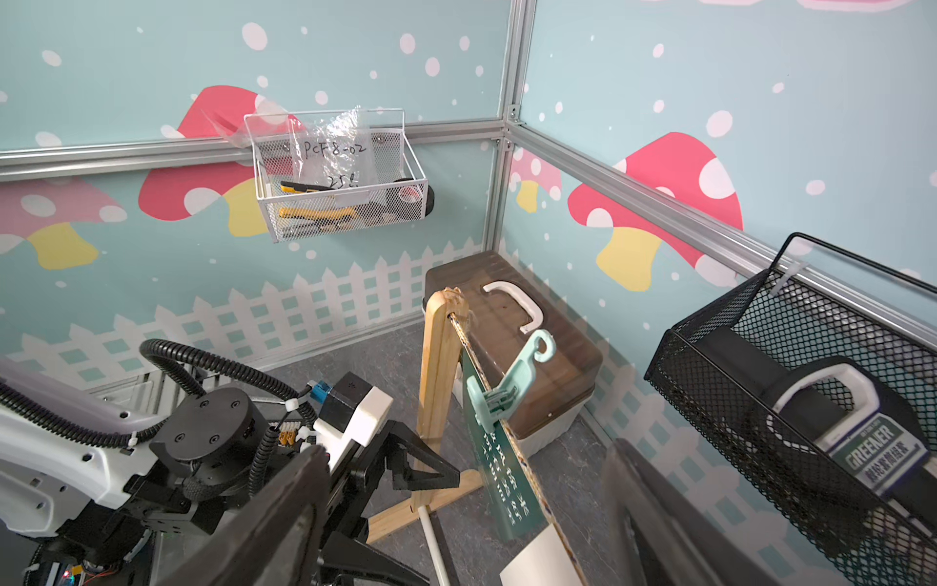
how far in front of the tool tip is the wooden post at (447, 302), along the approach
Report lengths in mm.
Roughly 124mm ahead of the tips.

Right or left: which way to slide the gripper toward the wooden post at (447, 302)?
Confirmed: left.

